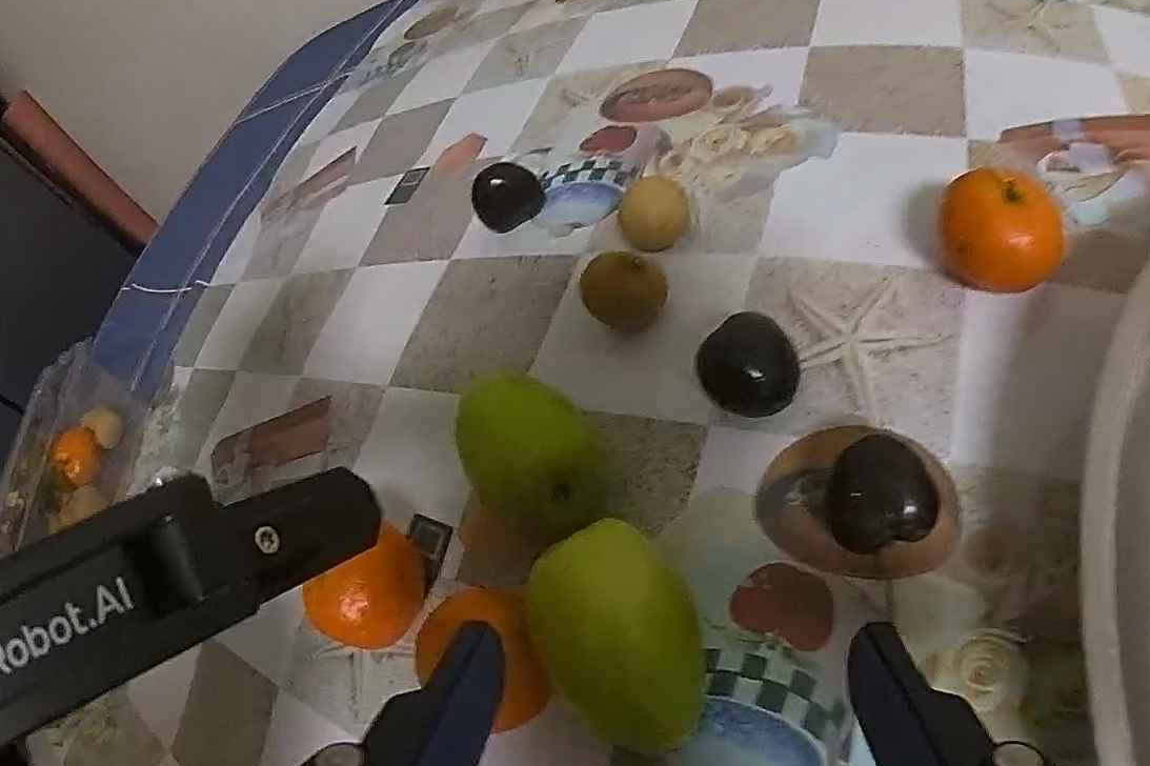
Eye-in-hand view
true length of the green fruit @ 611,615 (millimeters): 51
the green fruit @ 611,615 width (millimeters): 35
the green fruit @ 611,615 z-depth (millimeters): 131
